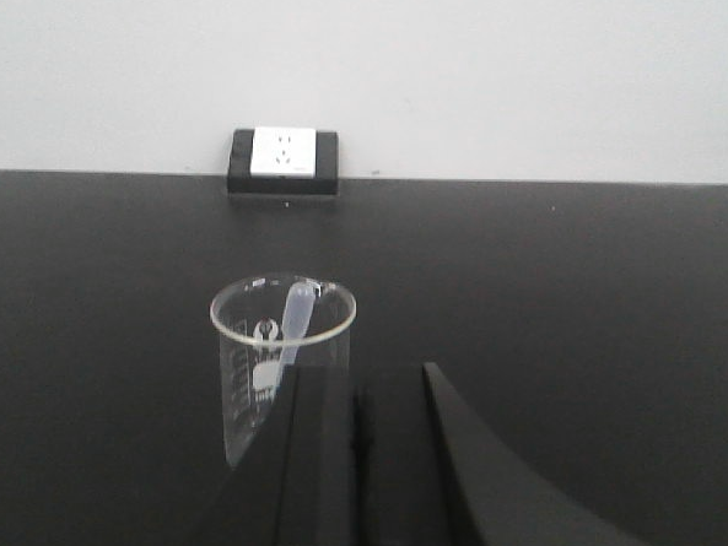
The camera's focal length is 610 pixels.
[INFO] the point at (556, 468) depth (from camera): 34.7 centimetres.
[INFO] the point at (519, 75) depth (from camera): 81.7 centimetres.
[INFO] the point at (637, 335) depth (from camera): 48.7 centimetres.
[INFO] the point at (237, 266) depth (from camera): 58.4 centimetres.
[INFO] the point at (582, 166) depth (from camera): 87.3 centimetres.
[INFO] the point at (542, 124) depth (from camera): 84.7 centimetres.
